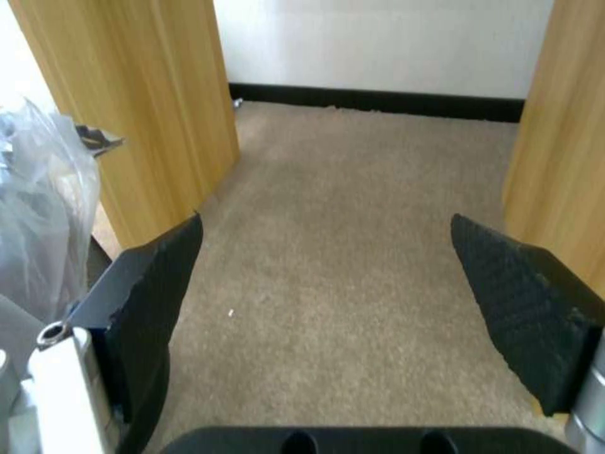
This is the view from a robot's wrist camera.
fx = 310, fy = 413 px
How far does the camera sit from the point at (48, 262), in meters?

About 0.222 m

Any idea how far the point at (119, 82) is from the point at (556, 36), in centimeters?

About 70.4 cm

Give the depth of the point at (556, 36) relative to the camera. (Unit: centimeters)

About 46.9 cm

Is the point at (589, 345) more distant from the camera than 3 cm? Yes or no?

Yes

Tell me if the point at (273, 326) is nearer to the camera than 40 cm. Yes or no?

No

